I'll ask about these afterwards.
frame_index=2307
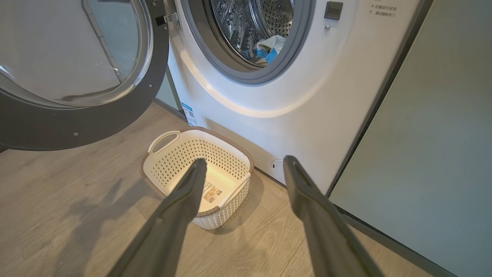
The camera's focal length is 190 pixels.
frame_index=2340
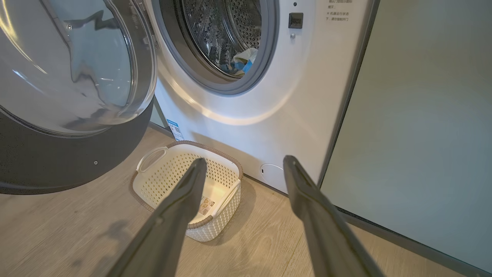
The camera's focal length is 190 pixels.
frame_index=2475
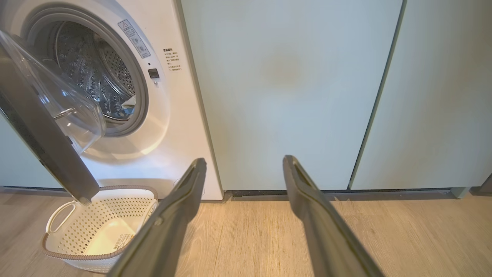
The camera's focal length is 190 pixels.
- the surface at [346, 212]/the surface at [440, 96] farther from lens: The surface at [346, 212]
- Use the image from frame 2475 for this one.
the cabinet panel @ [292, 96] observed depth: 436 mm
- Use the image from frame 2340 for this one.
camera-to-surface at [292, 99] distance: 351 mm
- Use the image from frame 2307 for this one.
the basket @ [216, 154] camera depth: 639 mm
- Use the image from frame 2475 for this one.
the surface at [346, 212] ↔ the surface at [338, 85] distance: 457 mm
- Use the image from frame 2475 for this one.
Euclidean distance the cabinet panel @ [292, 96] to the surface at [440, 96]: 344 mm
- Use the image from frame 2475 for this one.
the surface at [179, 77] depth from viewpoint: 426 mm
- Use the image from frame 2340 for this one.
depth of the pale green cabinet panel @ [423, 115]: 247 mm
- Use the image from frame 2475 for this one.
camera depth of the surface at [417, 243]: 519 mm
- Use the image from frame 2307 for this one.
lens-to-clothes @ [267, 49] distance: 520 mm
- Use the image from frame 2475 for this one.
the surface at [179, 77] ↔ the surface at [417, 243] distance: 805 mm
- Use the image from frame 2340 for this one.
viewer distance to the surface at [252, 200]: 598 mm
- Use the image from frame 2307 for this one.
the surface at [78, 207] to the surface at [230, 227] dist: 524 mm
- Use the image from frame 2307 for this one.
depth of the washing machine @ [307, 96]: 343 mm
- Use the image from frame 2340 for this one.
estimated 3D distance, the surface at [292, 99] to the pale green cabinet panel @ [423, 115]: 193 mm
